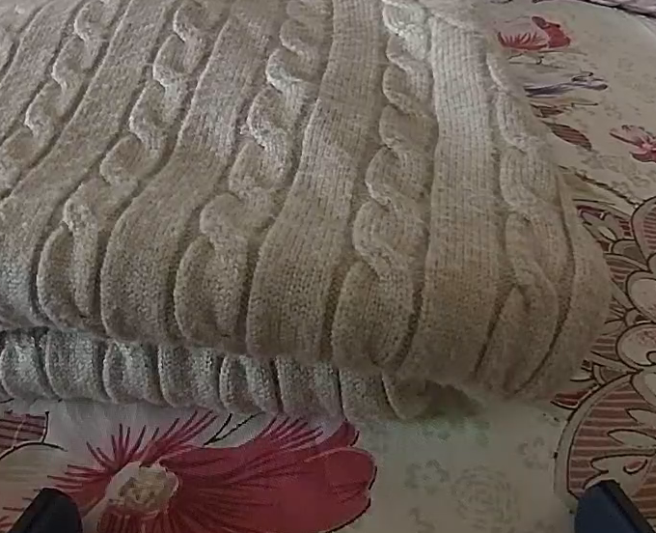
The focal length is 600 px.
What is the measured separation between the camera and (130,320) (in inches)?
4.00

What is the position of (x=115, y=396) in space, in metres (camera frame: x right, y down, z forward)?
(-0.047, 0.028, 0.122)

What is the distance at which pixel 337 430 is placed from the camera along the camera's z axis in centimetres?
12.3

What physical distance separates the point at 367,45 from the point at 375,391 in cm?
9.5

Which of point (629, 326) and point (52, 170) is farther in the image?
point (629, 326)

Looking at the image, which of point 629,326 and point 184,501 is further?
point 629,326

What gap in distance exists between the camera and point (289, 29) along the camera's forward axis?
157mm

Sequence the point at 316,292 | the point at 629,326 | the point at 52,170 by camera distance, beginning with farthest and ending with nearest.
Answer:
the point at 629,326 → the point at 52,170 → the point at 316,292

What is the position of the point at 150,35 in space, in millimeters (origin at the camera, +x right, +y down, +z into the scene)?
(-49, -65, 151)

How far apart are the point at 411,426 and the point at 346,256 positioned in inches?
1.77

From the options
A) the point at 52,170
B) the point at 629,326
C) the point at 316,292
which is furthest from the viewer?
the point at 629,326

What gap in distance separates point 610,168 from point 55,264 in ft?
0.58

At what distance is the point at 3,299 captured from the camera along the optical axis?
0.10 m

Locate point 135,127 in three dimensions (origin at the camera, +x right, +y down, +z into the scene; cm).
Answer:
(-4.4, -3.3, 13.1)

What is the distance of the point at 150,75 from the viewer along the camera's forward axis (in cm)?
14.3

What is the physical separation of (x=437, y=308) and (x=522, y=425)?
0.05 m

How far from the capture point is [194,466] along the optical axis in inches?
4.65

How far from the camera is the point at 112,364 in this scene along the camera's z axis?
0.390 ft

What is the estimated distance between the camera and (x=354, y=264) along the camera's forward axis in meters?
0.10

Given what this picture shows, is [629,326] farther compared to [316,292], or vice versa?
[629,326]

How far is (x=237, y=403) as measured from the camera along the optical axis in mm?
121

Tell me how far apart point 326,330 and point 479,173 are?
1.94 inches

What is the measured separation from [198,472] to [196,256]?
4.8 centimetres
